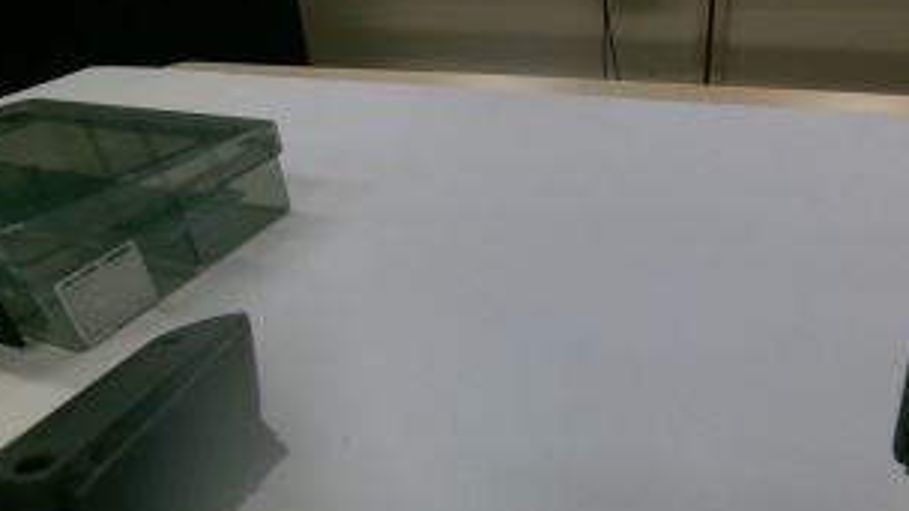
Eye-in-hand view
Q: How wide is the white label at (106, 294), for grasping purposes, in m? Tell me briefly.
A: A gripper closing on the white label at (106, 294) needs an opening of about 0.033 meters.
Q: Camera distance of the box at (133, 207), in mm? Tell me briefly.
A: Relative to the camera, the box at (133, 207) sits at a depth of 260 millimeters.
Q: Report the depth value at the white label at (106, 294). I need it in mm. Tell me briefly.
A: The white label at (106, 294) lies at roughly 250 millimeters from the camera.
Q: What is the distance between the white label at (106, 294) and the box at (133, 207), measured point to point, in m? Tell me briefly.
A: The distance of the white label at (106, 294) from the box at (133, 207) is about 0.037 meters.
